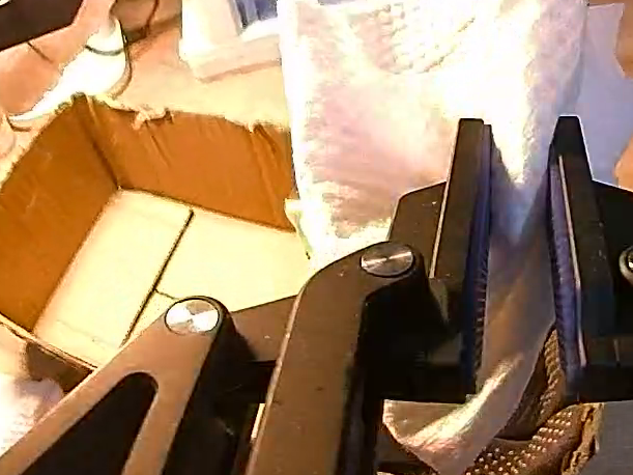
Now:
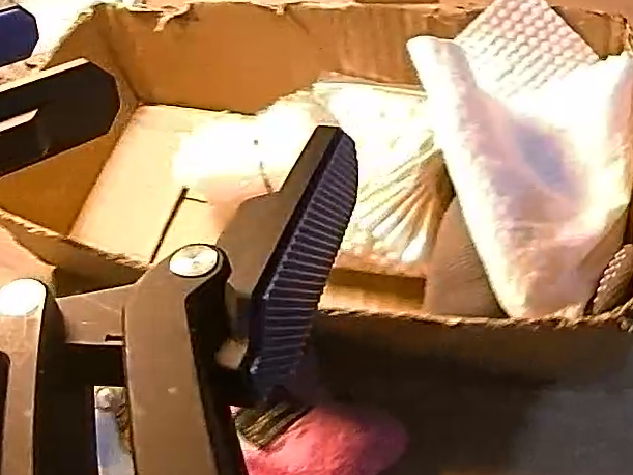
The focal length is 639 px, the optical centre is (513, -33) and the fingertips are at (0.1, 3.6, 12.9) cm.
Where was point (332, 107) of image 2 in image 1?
[300, 224]
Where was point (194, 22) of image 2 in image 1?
[169, 125]
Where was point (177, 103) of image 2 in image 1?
[153, 192]
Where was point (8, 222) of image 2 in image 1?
out of view
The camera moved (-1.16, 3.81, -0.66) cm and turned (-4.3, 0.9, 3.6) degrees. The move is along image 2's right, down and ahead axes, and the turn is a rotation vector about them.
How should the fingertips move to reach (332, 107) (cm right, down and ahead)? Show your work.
Match in image 1: (300, 224)
Lens distortion: too large to triangulate
Depth ≈ 25.7 cm
Right of the camera ≈ -7.6 cm
Down from the camera ≈ 5.9 cm
From the fingertips = (right, down, depth) - fingertips = (-7.6, 5.9, 25.7) - (0.1, 3.6, 12.9) = (-7.7, 2.3, 12.8) cm
Between the fingers? no
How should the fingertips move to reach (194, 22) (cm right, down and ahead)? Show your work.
Match in image 1: (169, 125)
Lens distortion: too large to triangulate
Depth ≈ 27.0 cm
Right of the camera ≈ -14.8 cm
Down from the camera ≈ 2.6 cm
From the fingertips = (right, down, depth) - fingertips = (-14.8, 2.6, 27.0) - (0.1, 3.6, 12.9) = (-14.9, -1.0, 14.1) cm
Between the fingers? no
